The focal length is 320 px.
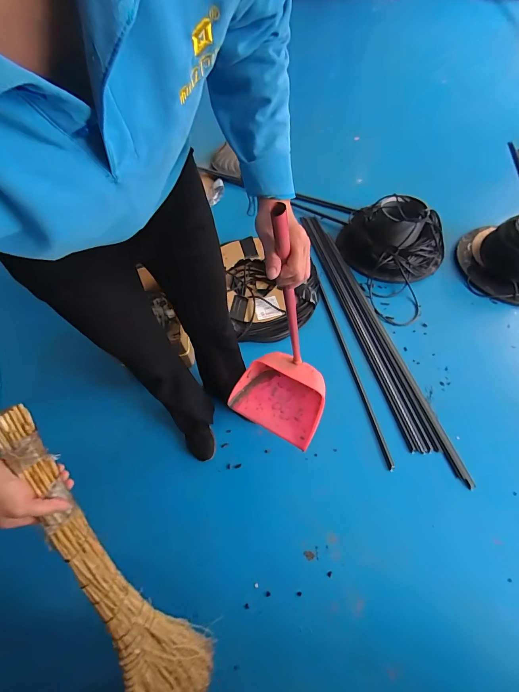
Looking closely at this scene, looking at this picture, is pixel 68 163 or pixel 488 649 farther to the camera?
pixel 488 649

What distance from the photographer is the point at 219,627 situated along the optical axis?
0.835 m

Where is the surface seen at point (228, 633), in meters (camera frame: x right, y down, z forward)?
(-0.080, 0.751, 0.831)

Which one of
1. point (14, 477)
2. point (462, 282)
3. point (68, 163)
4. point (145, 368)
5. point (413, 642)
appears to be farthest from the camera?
point (462, 282)

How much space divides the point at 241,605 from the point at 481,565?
0.686 meters

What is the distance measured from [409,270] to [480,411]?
0.609 m

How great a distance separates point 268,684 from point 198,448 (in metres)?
0.604

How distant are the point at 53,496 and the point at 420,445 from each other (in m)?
1.043

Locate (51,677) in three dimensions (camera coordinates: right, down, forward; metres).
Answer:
(-0.716, 1.140, 1.093)

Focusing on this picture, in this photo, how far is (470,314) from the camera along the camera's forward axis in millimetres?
1340

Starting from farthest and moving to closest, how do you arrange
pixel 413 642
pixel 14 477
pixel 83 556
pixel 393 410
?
pixel 393 410
pixel 413 642
pixel 83 556
pixel 14 477

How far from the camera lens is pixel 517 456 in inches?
41.31

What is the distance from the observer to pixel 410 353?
1.236 m

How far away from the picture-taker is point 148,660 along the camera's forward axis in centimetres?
57.8

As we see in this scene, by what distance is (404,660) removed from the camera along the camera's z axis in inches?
31.64

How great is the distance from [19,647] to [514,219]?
2472 millimetres

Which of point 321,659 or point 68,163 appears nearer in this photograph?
point 68,163

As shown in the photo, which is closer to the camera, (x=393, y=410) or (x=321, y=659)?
(x=321, y=659)

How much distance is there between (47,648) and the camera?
1.162 m

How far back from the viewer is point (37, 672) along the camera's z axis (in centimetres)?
109.8

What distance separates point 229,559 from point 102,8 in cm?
110.6

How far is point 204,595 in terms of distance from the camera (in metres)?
0.870

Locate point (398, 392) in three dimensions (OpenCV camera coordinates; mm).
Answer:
(509, 169, 1163)
